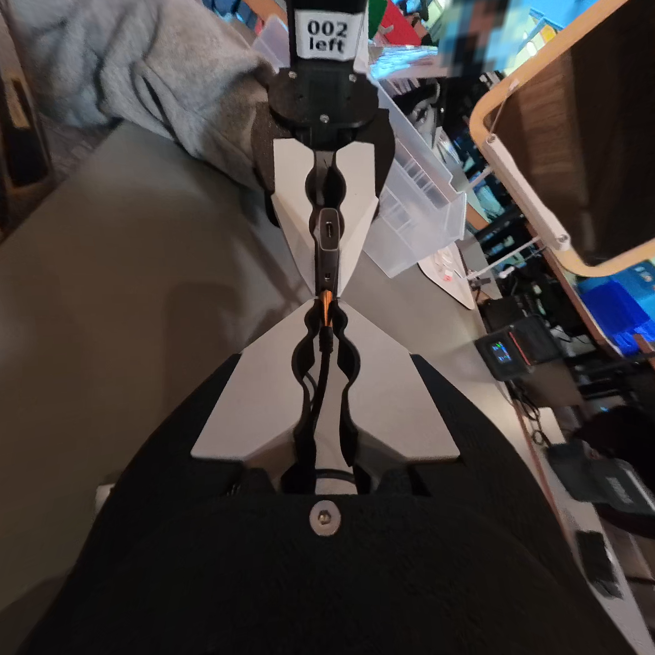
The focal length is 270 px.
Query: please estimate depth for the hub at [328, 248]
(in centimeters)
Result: Approx. 12.9 centimeters
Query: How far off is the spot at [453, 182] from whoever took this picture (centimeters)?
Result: Approx. 75.6 centimeters
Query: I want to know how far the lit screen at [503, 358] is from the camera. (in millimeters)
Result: Approx. 428 millimeters
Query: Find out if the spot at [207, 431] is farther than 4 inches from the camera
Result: No
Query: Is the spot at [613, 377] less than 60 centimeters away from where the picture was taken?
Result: No
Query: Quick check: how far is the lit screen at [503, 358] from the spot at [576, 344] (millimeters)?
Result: Approx. 2937 millimeters
